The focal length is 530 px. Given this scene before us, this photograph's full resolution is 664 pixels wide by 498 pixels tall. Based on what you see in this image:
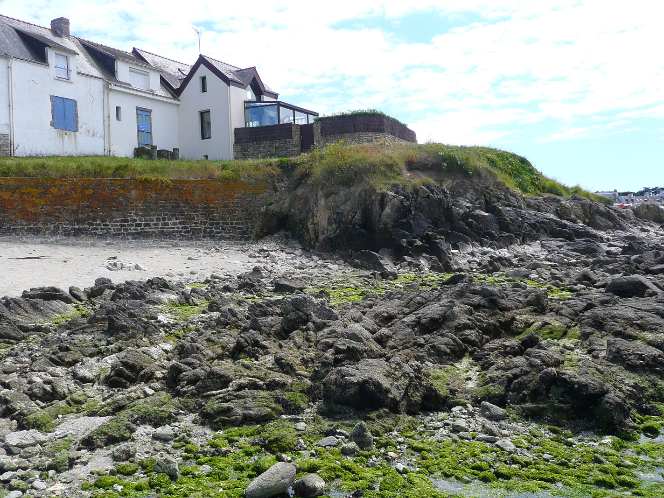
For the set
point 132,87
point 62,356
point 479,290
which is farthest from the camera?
point 132,87

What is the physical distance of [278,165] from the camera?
2097 centimetres

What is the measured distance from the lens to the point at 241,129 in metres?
25.8

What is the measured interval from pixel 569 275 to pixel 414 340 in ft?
21.4

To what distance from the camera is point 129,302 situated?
28.0 feet

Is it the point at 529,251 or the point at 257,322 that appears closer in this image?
the point at 257,322

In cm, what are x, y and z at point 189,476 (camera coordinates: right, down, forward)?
(-110, 175, 406)

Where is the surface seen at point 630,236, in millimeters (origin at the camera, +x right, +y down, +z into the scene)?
(11237, -476, 19948)

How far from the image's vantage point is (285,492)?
3.79m

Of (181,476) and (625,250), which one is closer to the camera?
(181,476)

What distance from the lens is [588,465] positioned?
4163 millimetres

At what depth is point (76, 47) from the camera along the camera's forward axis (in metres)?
25.4

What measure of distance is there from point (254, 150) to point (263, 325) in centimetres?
1919

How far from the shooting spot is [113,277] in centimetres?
1237

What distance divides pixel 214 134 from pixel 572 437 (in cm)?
2447

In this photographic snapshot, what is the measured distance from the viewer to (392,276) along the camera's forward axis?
13.2 metres

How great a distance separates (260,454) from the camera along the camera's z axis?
439cm

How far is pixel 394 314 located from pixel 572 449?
3.92 meters

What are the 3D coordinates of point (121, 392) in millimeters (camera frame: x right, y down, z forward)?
(-2241, 1525, 5638)

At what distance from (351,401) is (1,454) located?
9.75 feet

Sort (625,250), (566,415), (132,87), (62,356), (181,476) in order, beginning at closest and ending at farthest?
(181,476) < (566,415) < (62,356) < (625,250) < (132,87)

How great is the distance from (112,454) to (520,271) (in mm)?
10344

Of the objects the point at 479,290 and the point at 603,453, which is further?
the point at 479,290
